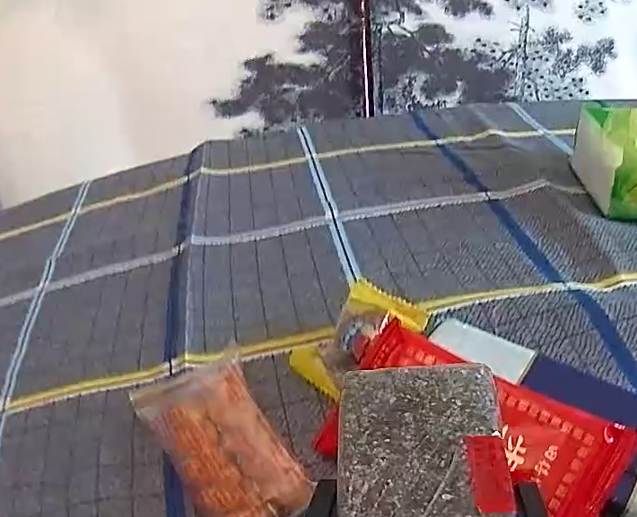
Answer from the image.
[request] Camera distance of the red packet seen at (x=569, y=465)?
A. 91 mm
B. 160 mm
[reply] B
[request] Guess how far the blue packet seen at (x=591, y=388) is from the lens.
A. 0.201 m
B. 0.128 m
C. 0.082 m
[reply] A
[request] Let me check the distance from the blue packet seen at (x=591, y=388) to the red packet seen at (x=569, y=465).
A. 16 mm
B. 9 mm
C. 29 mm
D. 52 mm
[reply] D
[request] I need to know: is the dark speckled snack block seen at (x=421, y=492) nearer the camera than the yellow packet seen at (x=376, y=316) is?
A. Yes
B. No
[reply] A
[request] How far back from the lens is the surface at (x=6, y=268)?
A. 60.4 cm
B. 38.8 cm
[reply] B
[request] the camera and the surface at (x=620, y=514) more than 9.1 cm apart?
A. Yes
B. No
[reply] A
